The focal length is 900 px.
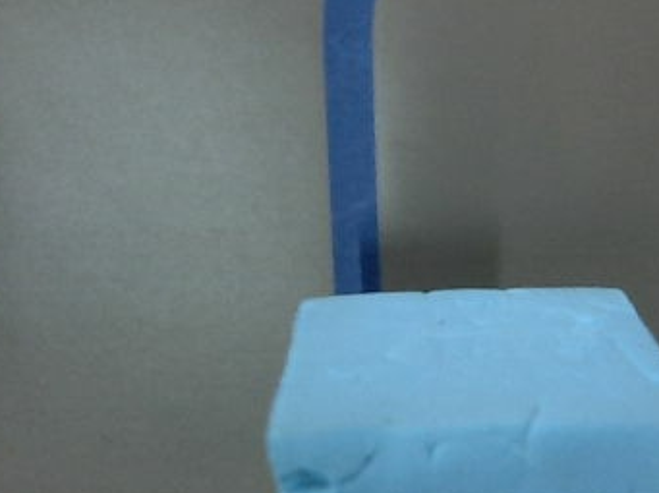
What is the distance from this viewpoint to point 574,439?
0.115 m

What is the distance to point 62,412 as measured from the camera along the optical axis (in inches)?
8.46

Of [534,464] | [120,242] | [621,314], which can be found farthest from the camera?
[120,242]

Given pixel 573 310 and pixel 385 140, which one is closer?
pixel 573 310

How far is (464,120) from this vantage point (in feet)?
0.599

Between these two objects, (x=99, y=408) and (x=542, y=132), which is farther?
(x=99, y=408)

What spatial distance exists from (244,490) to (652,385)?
0.392 feet

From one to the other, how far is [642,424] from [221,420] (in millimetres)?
117

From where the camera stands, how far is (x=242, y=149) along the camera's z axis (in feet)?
0.625

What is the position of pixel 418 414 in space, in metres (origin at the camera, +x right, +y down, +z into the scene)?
(0.012, 0.022, 0.118)

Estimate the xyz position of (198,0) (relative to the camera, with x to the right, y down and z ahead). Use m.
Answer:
(-0.026, -0.049, 0.182)

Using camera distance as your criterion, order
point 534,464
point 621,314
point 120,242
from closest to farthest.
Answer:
point 534,464, point 621,314, point 120,242

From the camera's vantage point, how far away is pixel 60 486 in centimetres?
22.1

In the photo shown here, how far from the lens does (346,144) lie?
18.7cm

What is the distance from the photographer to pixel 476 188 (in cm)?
18.7

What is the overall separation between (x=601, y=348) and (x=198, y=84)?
0.329ft

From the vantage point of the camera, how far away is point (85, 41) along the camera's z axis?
0.188 meters

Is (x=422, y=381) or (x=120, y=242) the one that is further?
(x=120, y=242)

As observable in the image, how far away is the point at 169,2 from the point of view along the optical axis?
0.183m

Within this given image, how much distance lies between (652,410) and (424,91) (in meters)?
0.088

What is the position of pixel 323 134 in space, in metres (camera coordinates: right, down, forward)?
(-0.001, -0.023, 0.187)

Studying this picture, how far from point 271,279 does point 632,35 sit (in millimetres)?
91

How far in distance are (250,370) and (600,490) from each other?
104 mm
